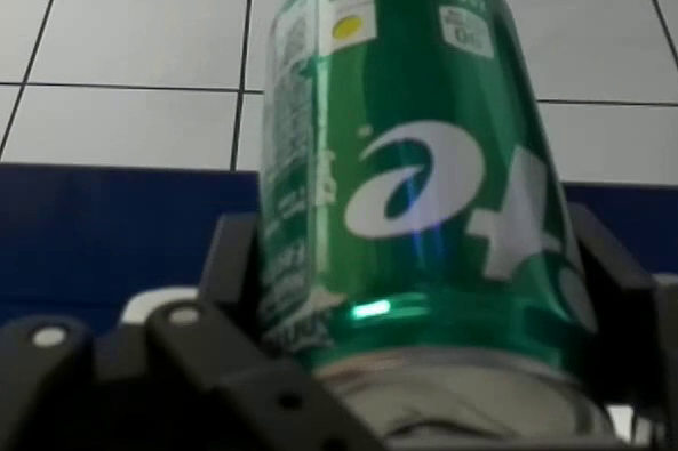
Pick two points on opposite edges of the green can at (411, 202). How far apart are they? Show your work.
Actual size ~ 5.2 cm
Edges: (264, 222), (558, 183)
Size in pixels = sqrt((558 - 264)**2 + (222 - 183)**2) = 297 px
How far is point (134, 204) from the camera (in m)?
0.258
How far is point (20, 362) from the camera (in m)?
0.111
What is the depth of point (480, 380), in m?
0.120
